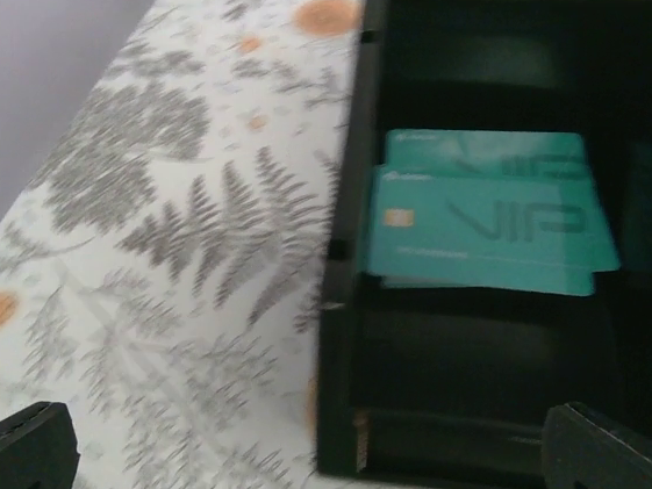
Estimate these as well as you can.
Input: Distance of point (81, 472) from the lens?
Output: 191 millimeters
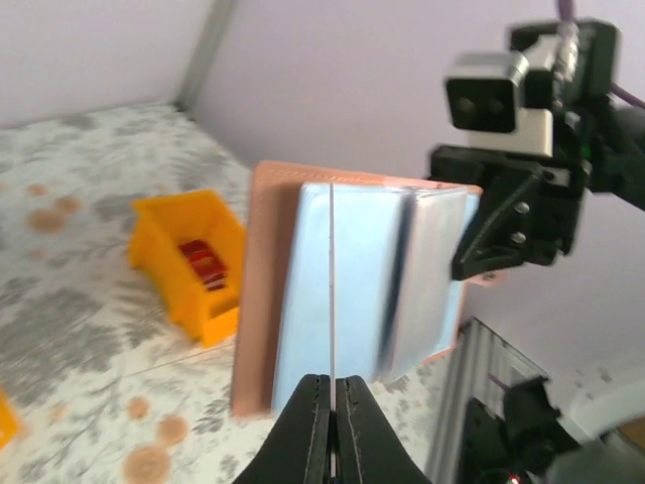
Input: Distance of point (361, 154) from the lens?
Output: 804 millimeters
